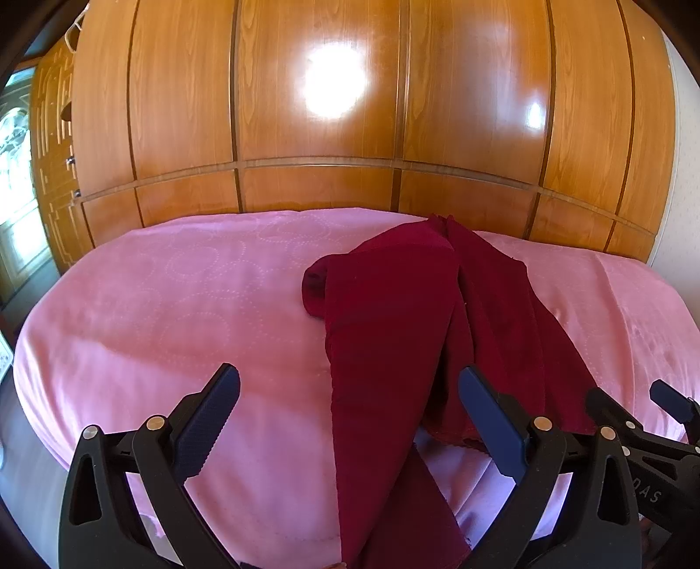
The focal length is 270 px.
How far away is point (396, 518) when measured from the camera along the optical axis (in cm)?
13.4

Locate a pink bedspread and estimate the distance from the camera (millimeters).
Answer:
[174, 306], 331 millimeters

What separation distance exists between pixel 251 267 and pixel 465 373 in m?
0.391

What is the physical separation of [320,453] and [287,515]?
0.200 feet

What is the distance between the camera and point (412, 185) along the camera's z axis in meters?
0.597

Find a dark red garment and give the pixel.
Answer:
[393, 315]

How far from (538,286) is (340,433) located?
40.5cm

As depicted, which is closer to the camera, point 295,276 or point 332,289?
point 332,289

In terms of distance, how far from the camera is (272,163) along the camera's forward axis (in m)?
0.596

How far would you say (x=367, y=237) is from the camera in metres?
0.524

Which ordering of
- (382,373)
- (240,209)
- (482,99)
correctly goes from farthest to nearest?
(240,209), (482,99), (382,373)

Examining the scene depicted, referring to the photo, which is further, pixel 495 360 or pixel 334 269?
pixel 334 269

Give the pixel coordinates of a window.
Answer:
[13,174]

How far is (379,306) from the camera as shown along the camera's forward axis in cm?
24.6

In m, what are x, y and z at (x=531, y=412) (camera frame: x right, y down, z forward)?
(0.154, 0.103, 0.173)

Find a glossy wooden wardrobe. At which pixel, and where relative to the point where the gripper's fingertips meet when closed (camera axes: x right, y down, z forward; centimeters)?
(328, 109), offset (-4.5, -44.3, 38.0)

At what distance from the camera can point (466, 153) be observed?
0.526 m

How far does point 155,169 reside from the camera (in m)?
0.595

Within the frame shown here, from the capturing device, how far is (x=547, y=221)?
583mm

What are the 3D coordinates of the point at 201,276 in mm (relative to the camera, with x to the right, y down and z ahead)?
(-243, -24, 400)

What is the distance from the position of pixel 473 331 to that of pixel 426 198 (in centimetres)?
47.2
